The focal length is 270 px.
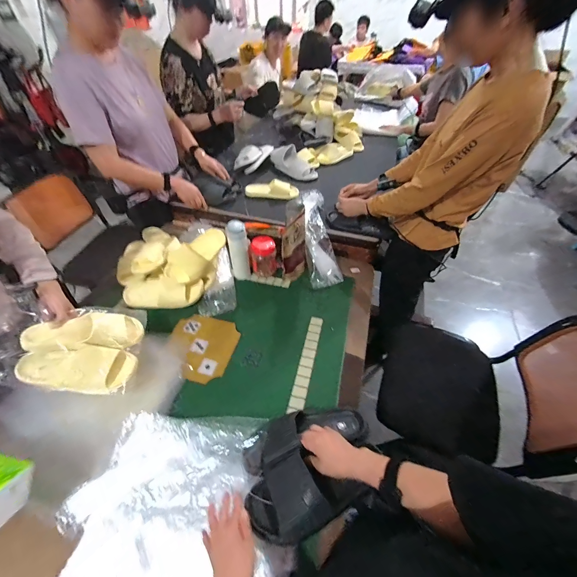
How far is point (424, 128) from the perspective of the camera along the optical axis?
1831 millimetres

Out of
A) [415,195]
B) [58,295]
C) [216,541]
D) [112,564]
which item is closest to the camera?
[216,541]

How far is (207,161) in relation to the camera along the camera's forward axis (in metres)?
1.263

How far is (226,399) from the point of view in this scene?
727mm

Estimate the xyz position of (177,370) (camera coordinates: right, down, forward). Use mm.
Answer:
(-311, 229, 752)

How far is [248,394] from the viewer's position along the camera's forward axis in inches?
29.01

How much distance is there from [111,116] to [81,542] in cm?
119.4

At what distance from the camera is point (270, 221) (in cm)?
105.9

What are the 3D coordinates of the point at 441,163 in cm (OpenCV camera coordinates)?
(41.3, -33.8, 72.6)

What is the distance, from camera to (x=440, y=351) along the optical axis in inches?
46.53

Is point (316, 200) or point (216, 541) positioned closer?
point (216, 541)

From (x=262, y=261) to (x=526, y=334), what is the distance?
1.976m

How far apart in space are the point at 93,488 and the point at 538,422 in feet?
4.493

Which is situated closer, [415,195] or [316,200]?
[415,195]

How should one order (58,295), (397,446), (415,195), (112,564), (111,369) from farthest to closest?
(397,446), (415,195), (58,295), (111,369), (112,564)

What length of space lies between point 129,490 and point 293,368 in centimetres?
44.9

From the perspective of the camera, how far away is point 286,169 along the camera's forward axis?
4.794ft

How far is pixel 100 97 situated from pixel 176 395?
100.5 cm

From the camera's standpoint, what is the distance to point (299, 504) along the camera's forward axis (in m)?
0.459

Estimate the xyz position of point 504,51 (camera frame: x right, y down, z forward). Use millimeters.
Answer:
(503, -551, 623)

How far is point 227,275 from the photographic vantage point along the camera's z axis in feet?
3.383

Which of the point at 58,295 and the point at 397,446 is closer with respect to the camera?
the point at 58,295

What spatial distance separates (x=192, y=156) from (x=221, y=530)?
1.384 meters
